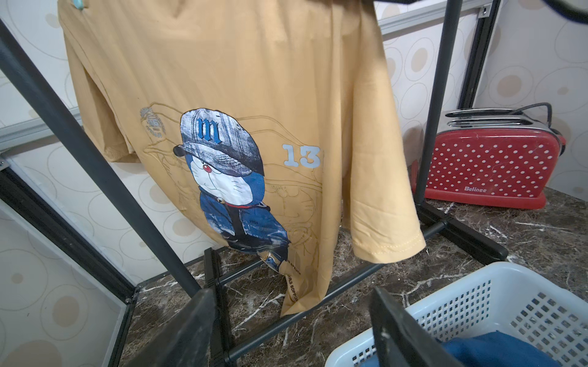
Operator: How much should the hand move in the plane normal to the approach direction to point right at the mustard-yellow t-shirt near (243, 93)? Tell me briefly.
Robot: Just 55 millimetres left and 68 millimetres up.
Operator: what sideways move puts the gripper in line with the basket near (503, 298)? Tell me briefly.
Robot: For the basket: 338 millimetres right.
Operator: What is the forward (approach-axis) distance from the jaw tips to the basket? Tell me briefly.
Robot: About 152 millimetres, forward only.
